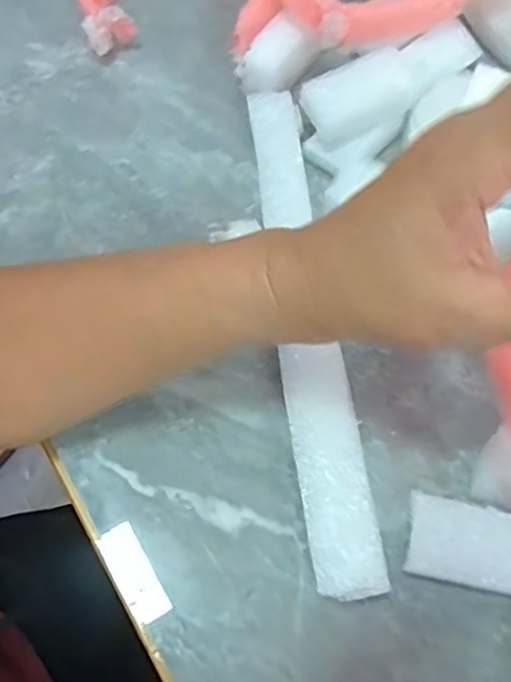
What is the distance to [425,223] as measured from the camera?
0.202m

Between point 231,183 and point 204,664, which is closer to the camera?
point 204,664

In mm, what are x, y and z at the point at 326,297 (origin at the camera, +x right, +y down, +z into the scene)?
(22, -14, 223)

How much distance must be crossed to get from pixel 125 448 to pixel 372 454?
0.112 m

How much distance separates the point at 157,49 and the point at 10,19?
0.302ft

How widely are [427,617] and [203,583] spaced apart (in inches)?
3.68

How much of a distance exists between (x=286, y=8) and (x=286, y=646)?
31.5 centimetres

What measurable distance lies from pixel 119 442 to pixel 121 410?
0.049 feet

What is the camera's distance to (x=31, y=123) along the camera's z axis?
0.382 m

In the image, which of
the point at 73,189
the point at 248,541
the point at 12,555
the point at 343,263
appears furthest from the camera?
the point at 12,555

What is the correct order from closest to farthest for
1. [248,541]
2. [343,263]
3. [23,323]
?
1. [343,263]
2. [23,323]
3. [248,541]

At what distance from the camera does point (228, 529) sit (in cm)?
29.8

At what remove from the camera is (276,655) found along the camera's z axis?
0.915 ft

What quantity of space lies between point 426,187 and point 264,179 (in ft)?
0.501

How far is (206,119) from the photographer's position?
38.2 cm

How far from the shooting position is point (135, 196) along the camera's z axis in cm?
36.2

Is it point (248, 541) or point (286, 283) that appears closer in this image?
point (286, 283)

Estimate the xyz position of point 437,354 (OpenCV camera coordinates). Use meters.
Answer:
(0.084, 0.007, 0.333)

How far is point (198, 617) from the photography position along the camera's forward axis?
11.17 inches

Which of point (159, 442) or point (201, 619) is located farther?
point (159, 442)

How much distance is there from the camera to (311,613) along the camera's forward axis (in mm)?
286

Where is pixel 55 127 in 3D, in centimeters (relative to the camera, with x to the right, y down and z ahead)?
(-11.4, -12.0, 37.9)

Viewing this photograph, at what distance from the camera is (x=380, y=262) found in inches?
8.32
